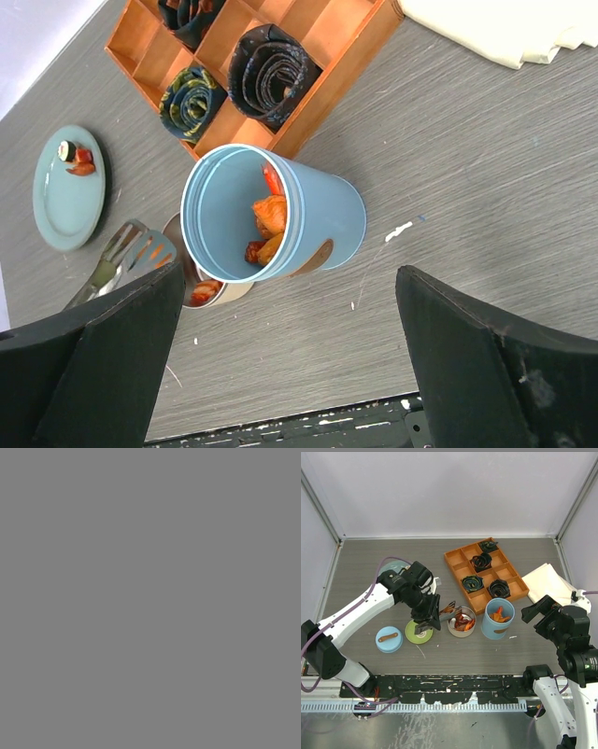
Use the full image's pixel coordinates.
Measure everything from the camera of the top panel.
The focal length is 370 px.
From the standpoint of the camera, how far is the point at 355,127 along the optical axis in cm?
39.0

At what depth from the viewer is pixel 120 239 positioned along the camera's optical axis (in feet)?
1.313

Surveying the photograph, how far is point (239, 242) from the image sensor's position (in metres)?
0.346

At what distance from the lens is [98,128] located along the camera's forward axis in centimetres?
62.1

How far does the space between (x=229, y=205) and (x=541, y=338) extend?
288mm

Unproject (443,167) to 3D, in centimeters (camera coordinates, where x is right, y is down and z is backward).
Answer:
(14.1, -5.7, -34.5)

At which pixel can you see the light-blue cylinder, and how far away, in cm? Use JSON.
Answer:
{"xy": [317, 220], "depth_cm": 28.2}

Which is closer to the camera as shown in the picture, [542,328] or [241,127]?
[542,328]

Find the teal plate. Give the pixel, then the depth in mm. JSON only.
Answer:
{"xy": [61, 199], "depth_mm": 654}

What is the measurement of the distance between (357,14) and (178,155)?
0.969 ft

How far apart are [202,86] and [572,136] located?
384 millimetres

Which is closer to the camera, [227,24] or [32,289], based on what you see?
[227,24]

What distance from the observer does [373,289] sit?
376 mm

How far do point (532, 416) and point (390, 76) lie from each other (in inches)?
14.38

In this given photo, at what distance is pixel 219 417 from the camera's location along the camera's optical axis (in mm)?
473

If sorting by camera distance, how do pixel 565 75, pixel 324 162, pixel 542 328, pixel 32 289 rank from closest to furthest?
pixel 542 328 < pixel 565 75 < pixel 324 162 < pixel 32 289

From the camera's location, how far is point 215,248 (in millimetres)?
318

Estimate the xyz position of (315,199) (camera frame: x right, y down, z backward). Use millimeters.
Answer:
(16, -21, -280)

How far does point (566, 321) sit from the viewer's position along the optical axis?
295mm
